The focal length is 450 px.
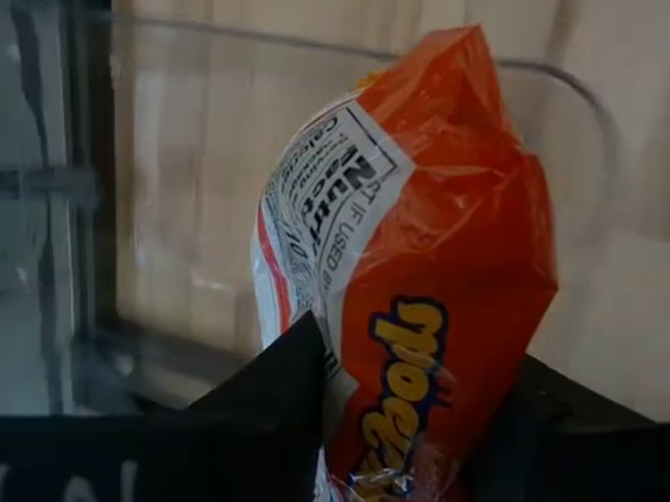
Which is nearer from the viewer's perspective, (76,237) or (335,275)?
(335,275)

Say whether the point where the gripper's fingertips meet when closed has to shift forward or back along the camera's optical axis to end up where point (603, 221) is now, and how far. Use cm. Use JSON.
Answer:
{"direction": "forward", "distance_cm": 10.2}

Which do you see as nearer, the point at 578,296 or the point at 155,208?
the point at 578,296

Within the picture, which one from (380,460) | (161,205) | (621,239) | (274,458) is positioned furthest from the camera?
(161,205)

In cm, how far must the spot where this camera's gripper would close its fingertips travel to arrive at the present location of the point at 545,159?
14.9

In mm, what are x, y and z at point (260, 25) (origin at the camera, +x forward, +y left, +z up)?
(235, 39, 117)

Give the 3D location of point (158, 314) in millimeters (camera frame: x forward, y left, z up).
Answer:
(309, 120, -43)

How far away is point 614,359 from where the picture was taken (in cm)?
22.7

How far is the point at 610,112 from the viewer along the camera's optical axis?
19.8 cm

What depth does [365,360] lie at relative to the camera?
0.223 ft

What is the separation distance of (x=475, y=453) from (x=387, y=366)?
0.029 metres

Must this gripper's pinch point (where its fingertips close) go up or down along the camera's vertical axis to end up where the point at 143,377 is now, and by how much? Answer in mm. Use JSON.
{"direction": "down", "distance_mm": 67}

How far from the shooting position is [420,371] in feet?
0.216

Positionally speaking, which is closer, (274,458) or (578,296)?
(274,458)

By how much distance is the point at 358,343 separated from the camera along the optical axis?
0.067 meters

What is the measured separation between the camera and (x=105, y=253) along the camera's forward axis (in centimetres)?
30.6

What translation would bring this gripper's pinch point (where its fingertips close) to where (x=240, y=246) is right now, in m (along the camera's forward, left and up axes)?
(0.166, 0.070, 0.023)

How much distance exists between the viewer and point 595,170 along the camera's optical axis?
207mm

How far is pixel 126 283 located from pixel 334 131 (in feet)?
0.900

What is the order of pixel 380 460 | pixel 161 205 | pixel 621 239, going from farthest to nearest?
pixel 161 205
pixel 621 239
pixel 380 460

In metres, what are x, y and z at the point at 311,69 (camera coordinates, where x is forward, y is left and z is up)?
(0.233, 0.012, 0.094)

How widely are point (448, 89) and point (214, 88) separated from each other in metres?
0.215

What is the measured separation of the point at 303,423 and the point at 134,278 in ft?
0.886

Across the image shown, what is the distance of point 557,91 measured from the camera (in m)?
0.202

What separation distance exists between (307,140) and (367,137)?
0.057 ft

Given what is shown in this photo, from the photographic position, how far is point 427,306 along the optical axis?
62 millimetres
